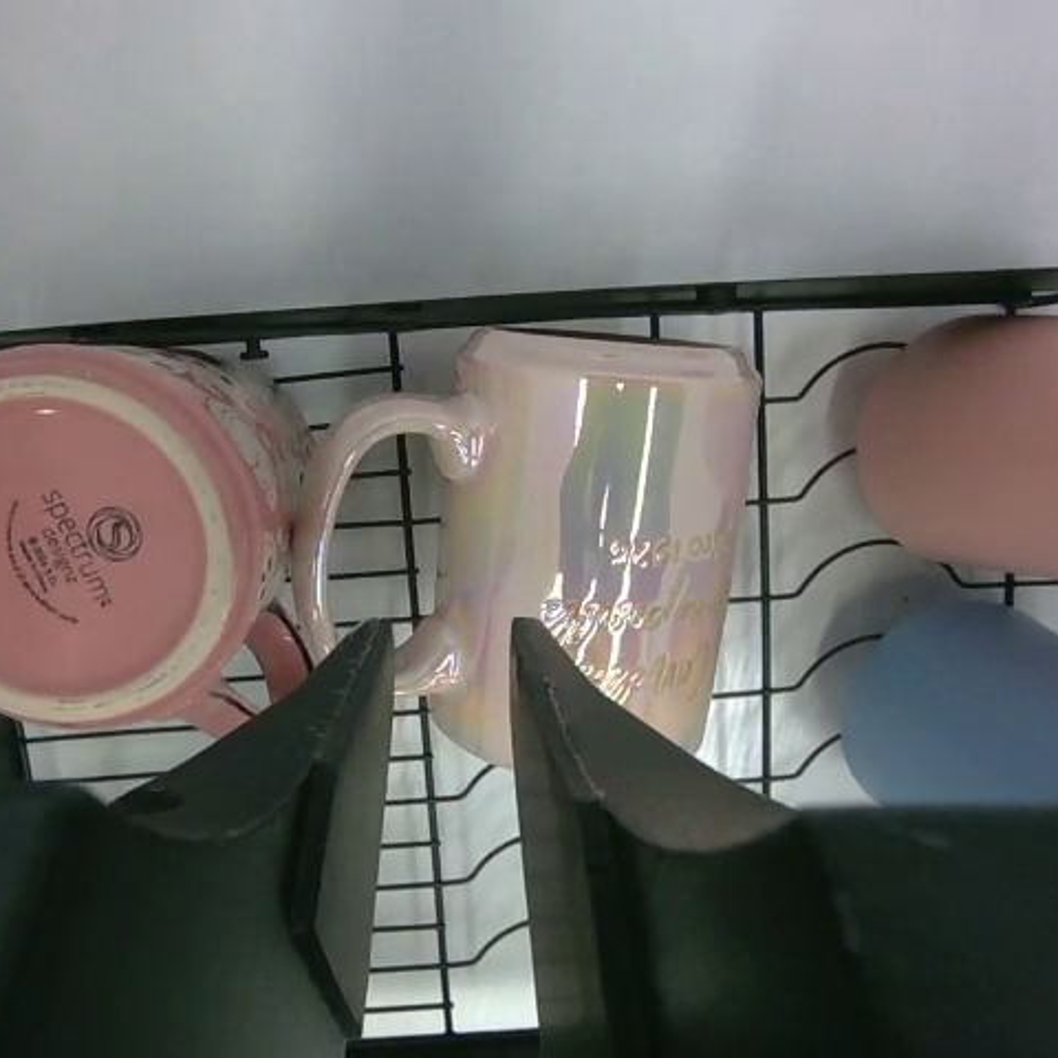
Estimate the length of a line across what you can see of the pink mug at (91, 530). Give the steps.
Physical span ≈ 8.3 cm
Opposite edges: (81, 723), (101, 347)
Apparent span = √((101 - 81)² + (723 - 347)²) = 377 px
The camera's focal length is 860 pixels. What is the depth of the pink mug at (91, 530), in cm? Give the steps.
Depth = focal length × physical span / apparent span = 860 × 8.3 / 377 = 18.9 cm
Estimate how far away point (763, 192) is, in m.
0.308
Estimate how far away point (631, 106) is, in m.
0.302
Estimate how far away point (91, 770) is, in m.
0.326
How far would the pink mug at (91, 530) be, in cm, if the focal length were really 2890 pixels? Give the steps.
Depth = focal length × physical span / apparent span = 2890 × 8.3 / 377 = 63.6 cm
